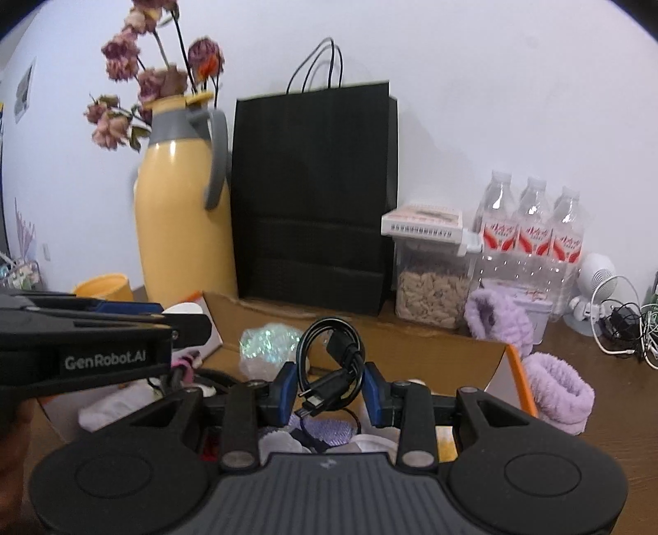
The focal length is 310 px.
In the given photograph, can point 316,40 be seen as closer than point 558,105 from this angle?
No

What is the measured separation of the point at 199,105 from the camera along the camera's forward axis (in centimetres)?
31.6

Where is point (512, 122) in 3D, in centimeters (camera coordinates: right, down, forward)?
(29.8, -28.5, 37.2)

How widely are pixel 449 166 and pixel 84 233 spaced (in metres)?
1.17

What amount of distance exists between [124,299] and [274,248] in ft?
0.80

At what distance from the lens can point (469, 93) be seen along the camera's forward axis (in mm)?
378

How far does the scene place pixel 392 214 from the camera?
14.41 inches

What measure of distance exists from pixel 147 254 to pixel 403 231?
13.17 inches

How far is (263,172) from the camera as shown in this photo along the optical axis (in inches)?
17.47

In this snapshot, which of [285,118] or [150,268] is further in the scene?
[285,118]

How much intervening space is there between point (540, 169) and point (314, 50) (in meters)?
0.45

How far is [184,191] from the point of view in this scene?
32.8cm

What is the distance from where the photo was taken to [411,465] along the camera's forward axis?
0.06m

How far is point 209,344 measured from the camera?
1.101 feet

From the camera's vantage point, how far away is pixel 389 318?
0.44m

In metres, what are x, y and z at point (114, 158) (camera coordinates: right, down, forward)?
(-0.638, -0.411, 0.669)

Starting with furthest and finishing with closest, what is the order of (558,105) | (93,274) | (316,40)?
(93,274), (316,40), (558,105)

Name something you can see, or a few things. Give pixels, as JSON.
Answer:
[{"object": "coiled black cable", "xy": [331, 362]}]
